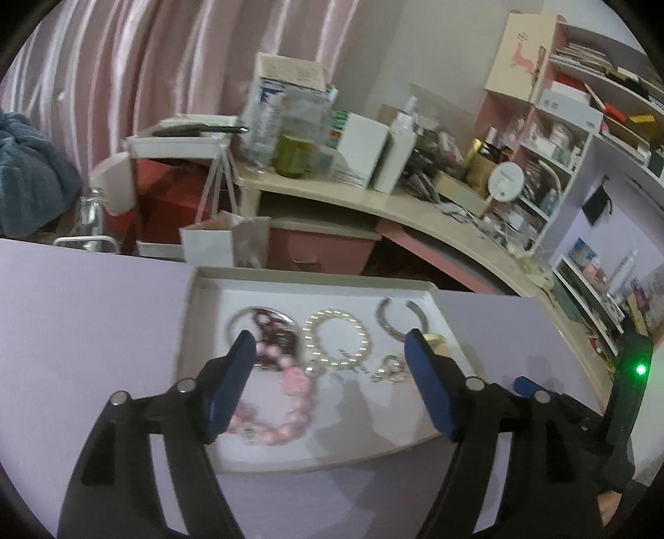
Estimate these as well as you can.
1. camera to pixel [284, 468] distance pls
14.0 cm
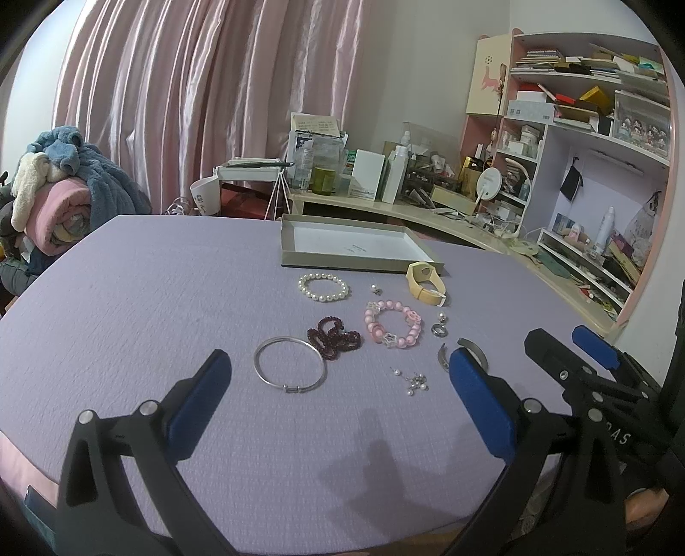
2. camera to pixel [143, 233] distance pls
42.4 cm
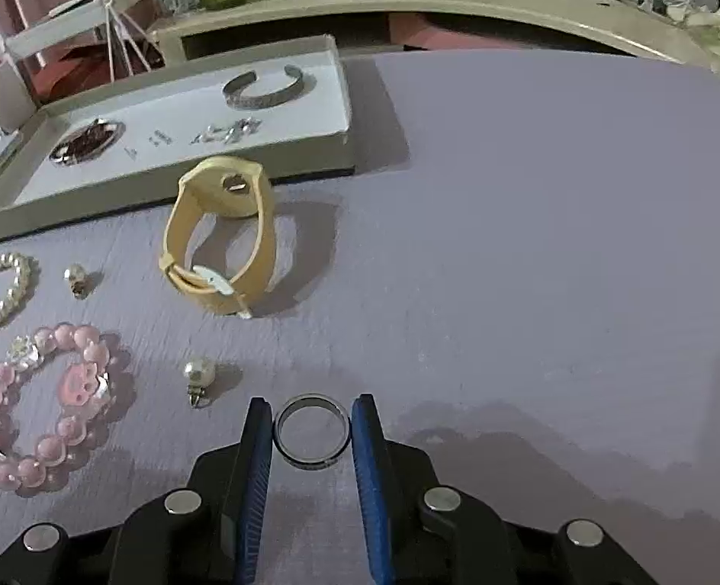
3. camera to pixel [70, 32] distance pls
54.2 cm
